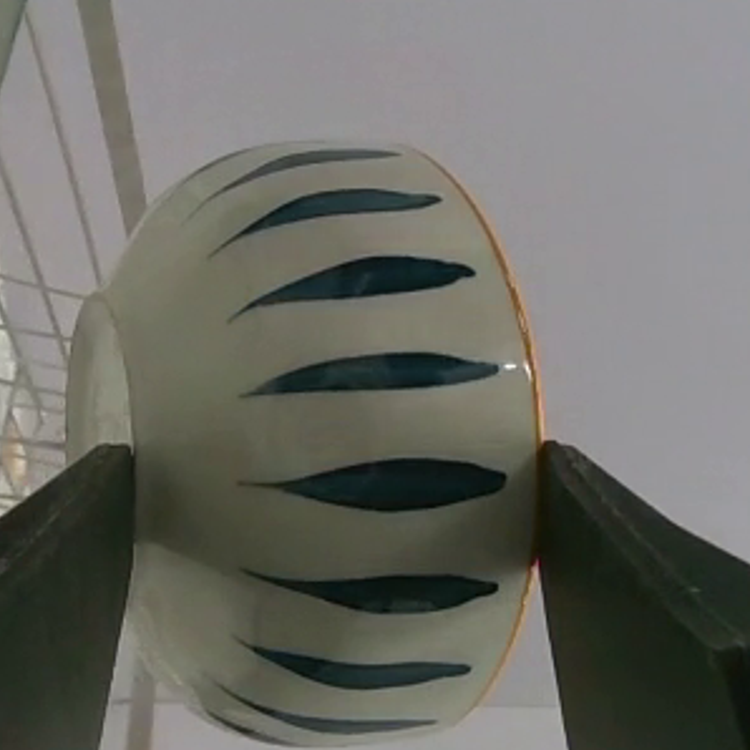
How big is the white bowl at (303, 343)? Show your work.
Physical size ≈ 9.4 cm
Edge pixels: (304, 144), (304, 743)
Size in pixels = 743 − 144 = 599 px
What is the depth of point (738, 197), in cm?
66.1
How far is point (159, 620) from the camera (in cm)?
15.0
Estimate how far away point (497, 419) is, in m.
0.138
